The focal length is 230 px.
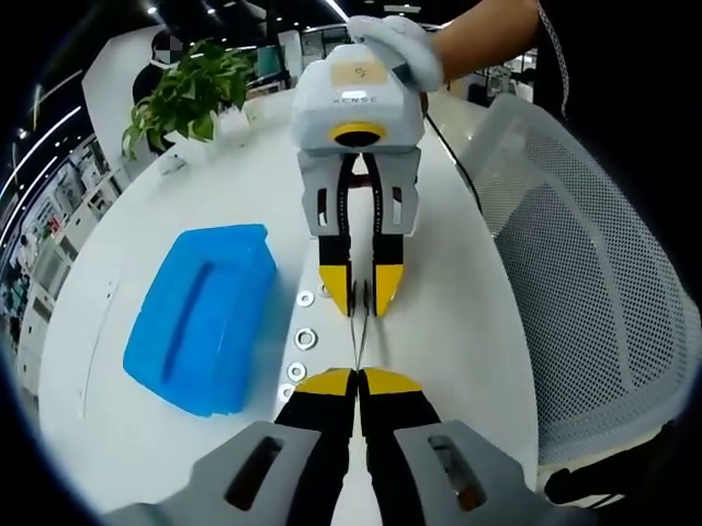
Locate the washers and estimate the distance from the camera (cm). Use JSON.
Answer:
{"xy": [307, 338], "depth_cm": 18.5}

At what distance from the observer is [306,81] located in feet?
0.263

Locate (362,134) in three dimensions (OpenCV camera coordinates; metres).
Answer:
(0.003, -0.060, 0.096)

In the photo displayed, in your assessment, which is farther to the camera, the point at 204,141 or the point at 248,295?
the point at 204,141

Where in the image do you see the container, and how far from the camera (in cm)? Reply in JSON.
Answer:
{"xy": [197, 319], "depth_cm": 19.6}

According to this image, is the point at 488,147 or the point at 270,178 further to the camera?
the point at 270,178

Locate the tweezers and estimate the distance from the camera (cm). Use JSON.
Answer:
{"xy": [362, 339], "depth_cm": 18.1}

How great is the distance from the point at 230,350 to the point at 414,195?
0.172 metres

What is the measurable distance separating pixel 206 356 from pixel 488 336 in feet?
0.834

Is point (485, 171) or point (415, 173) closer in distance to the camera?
point (415, 173)

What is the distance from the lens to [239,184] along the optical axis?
0.362 metres

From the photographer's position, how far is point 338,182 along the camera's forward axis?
6.04 inches

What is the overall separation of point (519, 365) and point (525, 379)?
1.5 cm

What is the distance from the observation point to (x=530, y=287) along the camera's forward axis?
8.05 inches

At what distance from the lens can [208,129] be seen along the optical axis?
396mm

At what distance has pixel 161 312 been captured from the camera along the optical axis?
170 mm

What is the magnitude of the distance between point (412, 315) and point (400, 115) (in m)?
0.154

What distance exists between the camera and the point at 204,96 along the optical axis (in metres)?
0.337

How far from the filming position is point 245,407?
14.7cm

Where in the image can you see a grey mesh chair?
[581, 274]

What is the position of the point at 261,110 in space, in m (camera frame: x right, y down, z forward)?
(-0.300, -0.491, 0.574)
